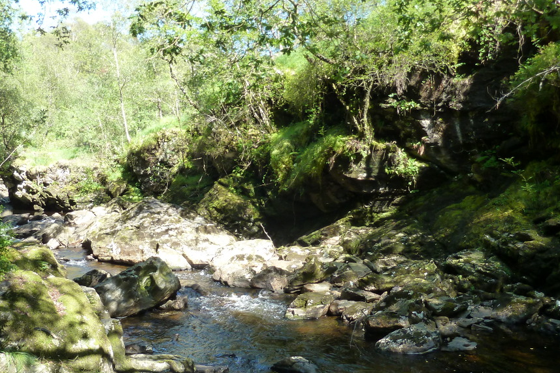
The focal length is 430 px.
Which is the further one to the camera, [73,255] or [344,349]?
[73,255]

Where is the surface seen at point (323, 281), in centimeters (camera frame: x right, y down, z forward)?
(113, 250, 1125)

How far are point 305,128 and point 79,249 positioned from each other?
10845 millimetres

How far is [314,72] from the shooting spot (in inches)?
612

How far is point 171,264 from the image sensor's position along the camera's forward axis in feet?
47.4

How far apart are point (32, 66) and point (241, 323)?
32279 millimetres

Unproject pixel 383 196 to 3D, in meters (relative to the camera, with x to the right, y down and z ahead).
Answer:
(3.33, 0.33, 14.21)

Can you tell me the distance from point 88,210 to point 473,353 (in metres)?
20.6

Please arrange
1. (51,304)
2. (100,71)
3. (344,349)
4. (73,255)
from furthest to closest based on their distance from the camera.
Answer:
(100,71) → (73,255) → (344,349) → (51,304)

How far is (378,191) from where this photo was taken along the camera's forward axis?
14.2 metres

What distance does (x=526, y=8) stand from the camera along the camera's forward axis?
338 inches

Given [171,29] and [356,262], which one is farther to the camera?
[356,262]

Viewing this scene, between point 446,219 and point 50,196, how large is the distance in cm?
2255

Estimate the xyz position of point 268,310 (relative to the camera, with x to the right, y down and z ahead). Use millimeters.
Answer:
(-299, 3011, 10224)

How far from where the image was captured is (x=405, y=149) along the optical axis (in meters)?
13.9

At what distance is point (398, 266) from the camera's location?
10.7 m

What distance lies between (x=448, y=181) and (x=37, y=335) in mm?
12063

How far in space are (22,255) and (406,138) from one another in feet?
38.0

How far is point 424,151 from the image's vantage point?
44.2ft

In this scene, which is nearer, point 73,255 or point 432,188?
point 432,188

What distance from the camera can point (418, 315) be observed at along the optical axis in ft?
27.0

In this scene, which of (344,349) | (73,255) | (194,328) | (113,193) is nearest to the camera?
(344,349)

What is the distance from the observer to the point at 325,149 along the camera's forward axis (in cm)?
1478
